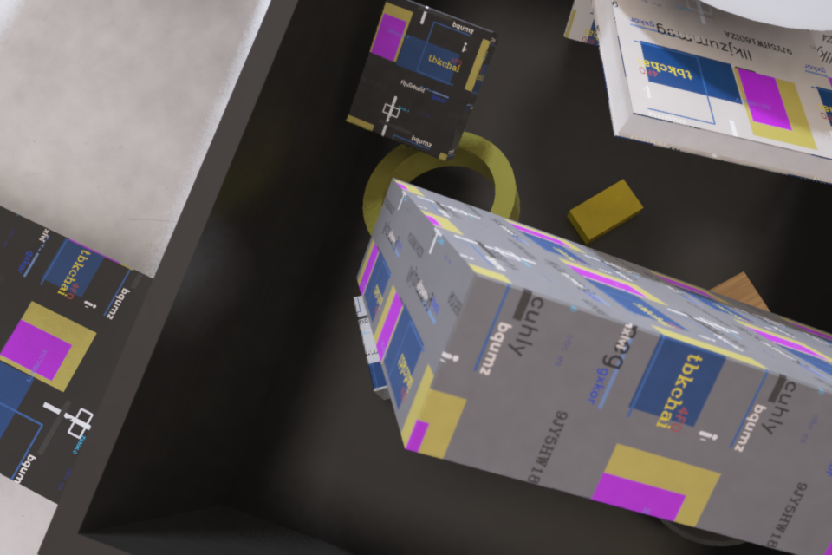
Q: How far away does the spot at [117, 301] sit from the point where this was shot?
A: 55.0 cm
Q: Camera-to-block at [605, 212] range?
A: 56.3 cm
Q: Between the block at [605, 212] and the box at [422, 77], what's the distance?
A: 17.7 cm
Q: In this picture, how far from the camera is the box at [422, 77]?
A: 48.0 cm
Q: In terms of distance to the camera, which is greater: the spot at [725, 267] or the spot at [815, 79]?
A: the spot at [725, 267]
